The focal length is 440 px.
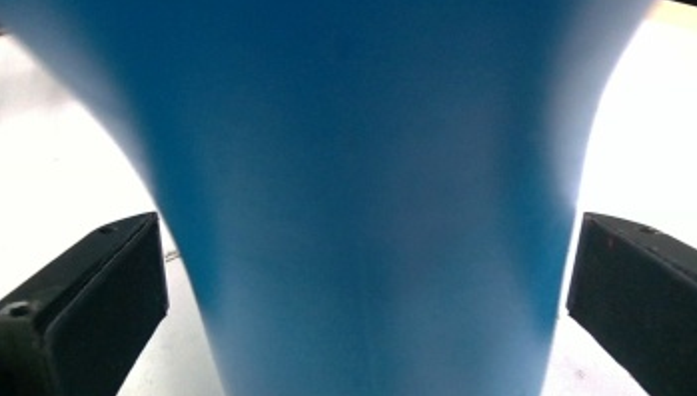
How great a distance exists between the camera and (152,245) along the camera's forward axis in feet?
0.280

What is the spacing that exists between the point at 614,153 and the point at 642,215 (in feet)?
0.135

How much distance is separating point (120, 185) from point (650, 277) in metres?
0.231

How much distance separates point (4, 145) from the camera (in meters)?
0.270

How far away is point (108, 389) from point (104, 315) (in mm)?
13

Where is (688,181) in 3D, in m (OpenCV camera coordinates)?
(0.144, -0.007, 0.192)

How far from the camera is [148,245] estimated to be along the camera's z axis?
8.3 cm

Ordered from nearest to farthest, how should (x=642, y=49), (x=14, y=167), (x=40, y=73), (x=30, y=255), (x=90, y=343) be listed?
(x=90, y=343) < (x=30, y=255) < (x=14, y=167) < (x=642, y=49) < (x=40, y=73)

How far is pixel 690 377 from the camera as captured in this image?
0.233 ft

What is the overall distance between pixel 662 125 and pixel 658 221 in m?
0.071

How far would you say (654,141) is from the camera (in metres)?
0.214

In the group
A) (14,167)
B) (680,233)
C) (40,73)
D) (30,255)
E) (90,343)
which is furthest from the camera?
(40,73)

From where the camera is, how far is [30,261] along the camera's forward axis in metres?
0.191

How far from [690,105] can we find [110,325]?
27.8 centimetres

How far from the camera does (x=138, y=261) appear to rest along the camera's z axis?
80 mm

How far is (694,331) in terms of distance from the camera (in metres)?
0.070

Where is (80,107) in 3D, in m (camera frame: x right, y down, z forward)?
(-0.191, -0.065, 0.299)

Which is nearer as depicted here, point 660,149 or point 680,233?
point 680,233

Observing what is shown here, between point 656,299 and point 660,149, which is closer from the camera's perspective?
point 656,299

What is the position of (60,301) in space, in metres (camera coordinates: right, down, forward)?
(-0.042, 0.015, 0.060)

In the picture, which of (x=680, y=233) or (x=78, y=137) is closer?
(x=680, y=233)

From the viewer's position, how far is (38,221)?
8.32 inches

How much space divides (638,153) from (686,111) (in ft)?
0.157
